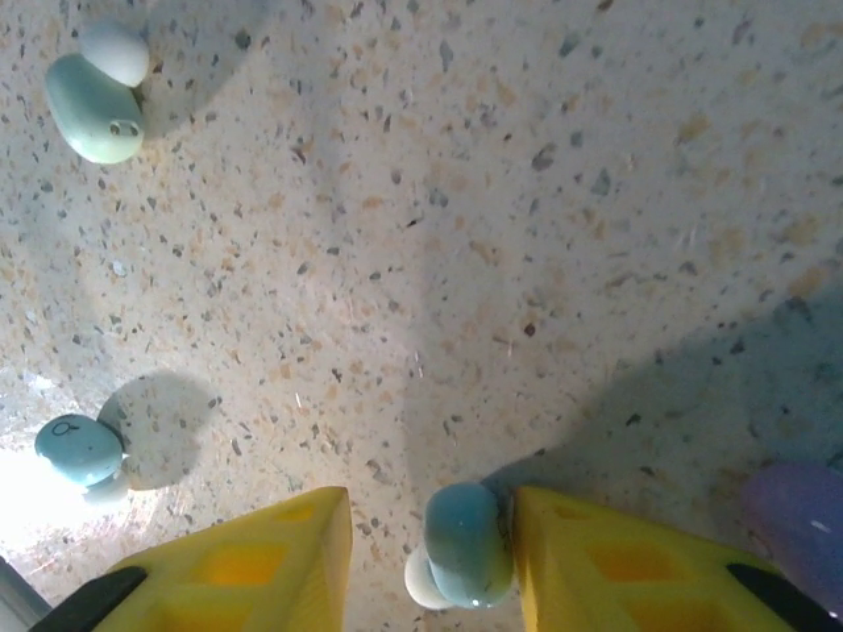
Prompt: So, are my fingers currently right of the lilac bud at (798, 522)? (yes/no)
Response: No

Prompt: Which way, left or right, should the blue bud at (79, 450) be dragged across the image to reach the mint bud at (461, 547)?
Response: Right

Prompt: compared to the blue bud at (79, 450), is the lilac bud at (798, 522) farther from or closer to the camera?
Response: Closer

